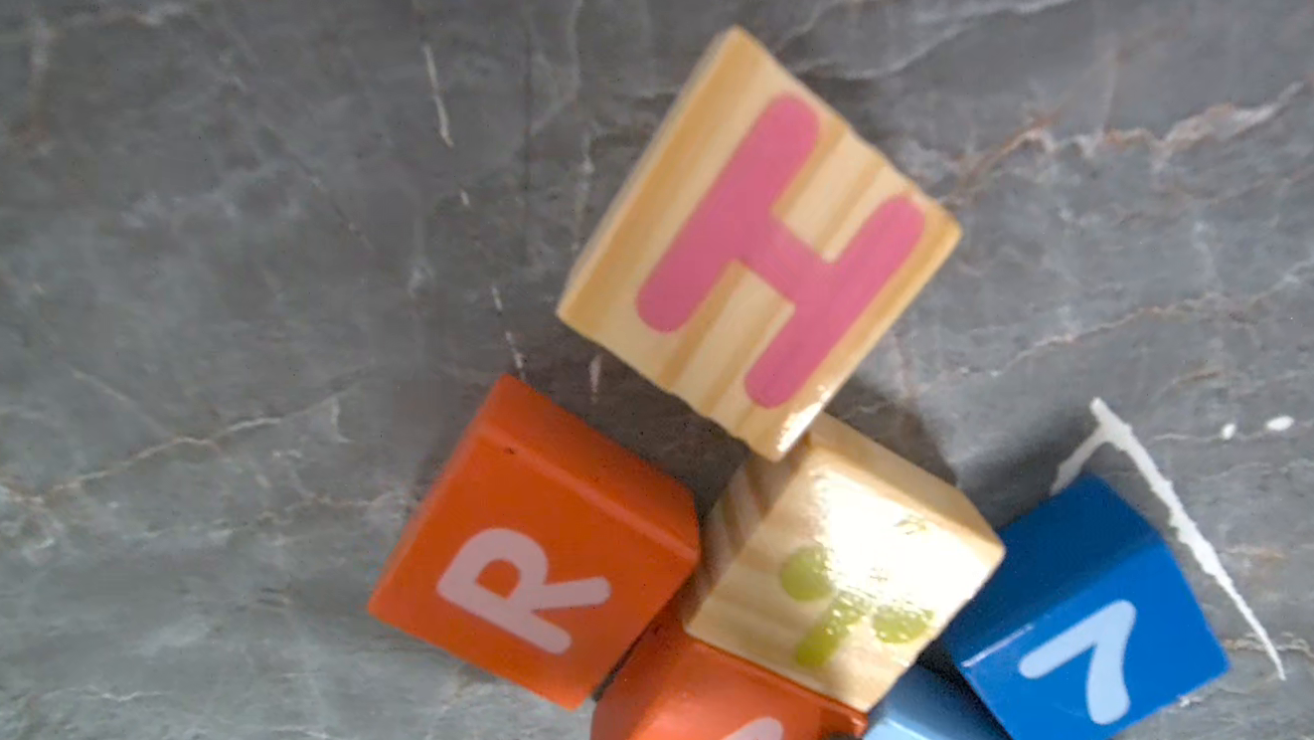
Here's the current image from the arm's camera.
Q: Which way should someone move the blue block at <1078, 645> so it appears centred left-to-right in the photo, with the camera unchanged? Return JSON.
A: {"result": "left"}
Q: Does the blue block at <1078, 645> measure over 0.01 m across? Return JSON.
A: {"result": true}
